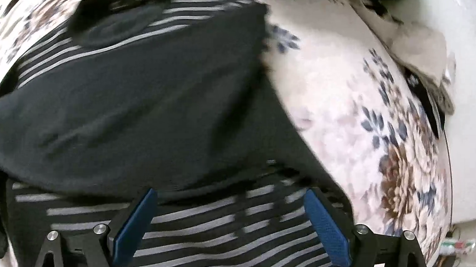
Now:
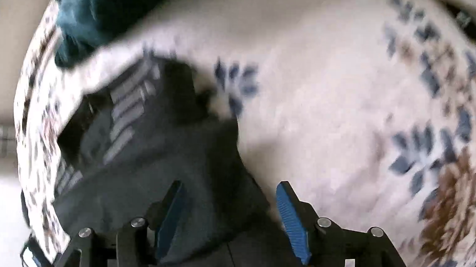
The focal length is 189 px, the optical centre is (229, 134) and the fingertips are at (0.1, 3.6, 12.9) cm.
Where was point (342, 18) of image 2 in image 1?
[344, 44]
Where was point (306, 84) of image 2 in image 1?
[323, 60]
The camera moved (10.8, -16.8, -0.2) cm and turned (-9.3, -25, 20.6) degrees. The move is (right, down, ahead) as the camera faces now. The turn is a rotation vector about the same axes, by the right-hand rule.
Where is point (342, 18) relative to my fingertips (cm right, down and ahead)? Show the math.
In image 1: (344, 44)
Lens distortion: too large to triangulate
Estimated depth ≈ 14.4 cm
Right of the camera ≈ 11.8 cm
Down from the camera ≈ -12.2 cm
Offset = (right, down, depth) − fingertips = (11.8, -12.2, 14.4) − (0.1, 3.6, 12.9) = (11.7, -15.8, 1.5) cm
Would the fingertips close on that exact spot? no
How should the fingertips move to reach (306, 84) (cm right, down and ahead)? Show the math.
In image 1: (323, 60)
Lens distortion: too large to triangulate
Estimated depth ≈ 15.8 cm
Right of the camera ≈ 7.0 cm
Down from the camera ≈ -4.6 cm
Offset = (right, down, depth) − fingertips = (7.0, -4.6, 15.8) − (0.1, 3.6, 12.9) = (6.9, -8.2, 2.9) cm
Would the fingertips close on that exact spot? no
